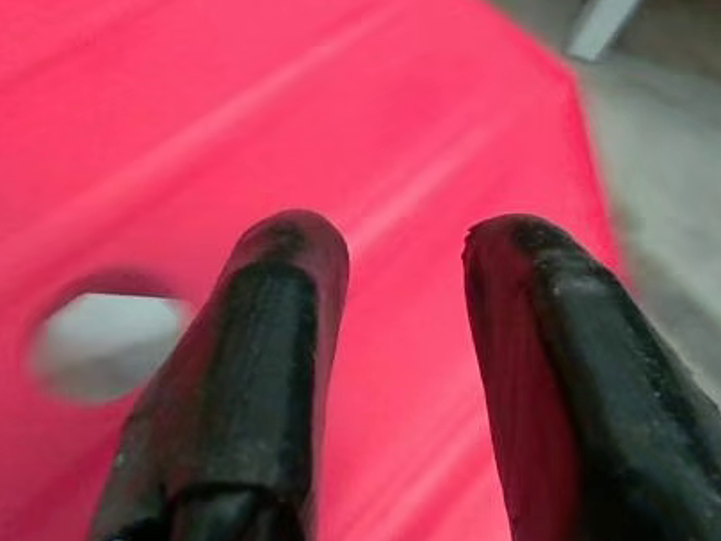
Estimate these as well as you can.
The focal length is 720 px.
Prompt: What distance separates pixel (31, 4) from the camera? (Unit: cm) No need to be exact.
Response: Somewhere near 20 cm.

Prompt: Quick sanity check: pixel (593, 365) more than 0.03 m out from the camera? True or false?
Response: True.

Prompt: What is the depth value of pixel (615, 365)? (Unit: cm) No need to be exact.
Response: Somewhere near 6 cm.

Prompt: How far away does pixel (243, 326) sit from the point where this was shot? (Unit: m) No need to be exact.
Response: That's 0.07 m.

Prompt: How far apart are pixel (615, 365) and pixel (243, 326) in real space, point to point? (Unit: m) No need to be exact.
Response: approx 0.03 m

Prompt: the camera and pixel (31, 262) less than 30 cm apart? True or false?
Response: True.

